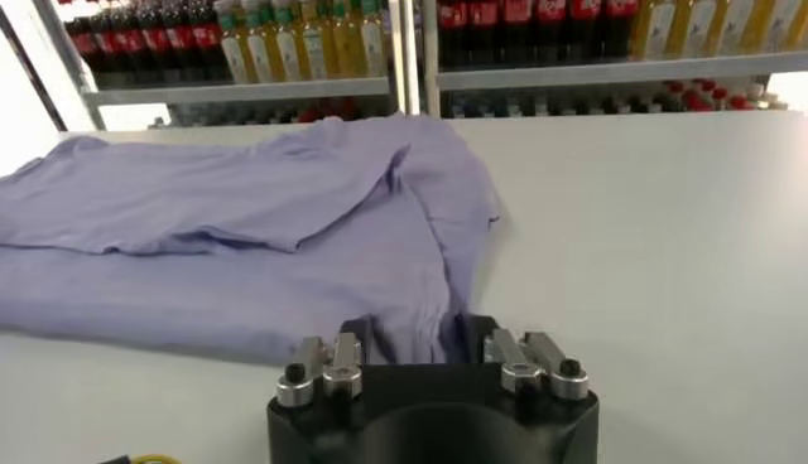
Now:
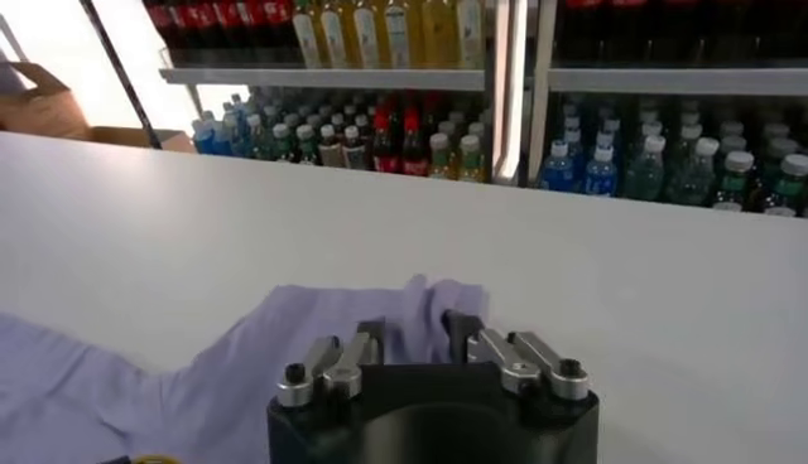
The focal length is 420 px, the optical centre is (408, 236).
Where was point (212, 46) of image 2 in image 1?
[140, 68]
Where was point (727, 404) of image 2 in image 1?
[526, 177]
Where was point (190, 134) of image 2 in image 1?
hidden
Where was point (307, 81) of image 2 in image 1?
[234, 95]
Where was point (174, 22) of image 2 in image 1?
[101, 48]
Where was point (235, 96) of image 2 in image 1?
[158, 119]
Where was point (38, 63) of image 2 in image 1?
out of view
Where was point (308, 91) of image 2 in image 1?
[233, 109]
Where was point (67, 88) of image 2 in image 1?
out of view
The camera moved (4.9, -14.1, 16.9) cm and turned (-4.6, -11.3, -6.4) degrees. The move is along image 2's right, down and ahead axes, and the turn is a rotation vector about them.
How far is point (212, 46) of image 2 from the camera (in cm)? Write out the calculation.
In image 1: (140, 68)
Lens distortion: small
Without the rotation = (140, 68) rotated by (4.6, 11.3, 6.4) degrees = (258, 22)
Disparity in x = 258 - 212 = 46 px
Pixels from centre = 258 - 408 = -150 px
Depth = (focal length · move right - pixels from centre · move ahead) / disparity = (420 · 4.9 - (-150) · 16.9) / 46 = (2058 - (-2535)) / 46 = 4593 / 46 = 99.8 cm
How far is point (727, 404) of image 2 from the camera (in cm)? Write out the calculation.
In image 1: (526, 177)
Lens distortion: small
Without the rotation = (526, 177) rotated by (4.6, 11.3, 6.4) degrees = (633, 156)
Disparity in y = 156 - 404 = -248 px
Pixels from centre = 156 - 236 = -80 px
Depth = (focal length · move down - pixels from centre · move ahead) / disparity = (420 · (-14.1) - (-80) · 16.9) / (-248) = (-5922 - (-1352)) / (-248) = -4570 / (-248) = 18.4 cm
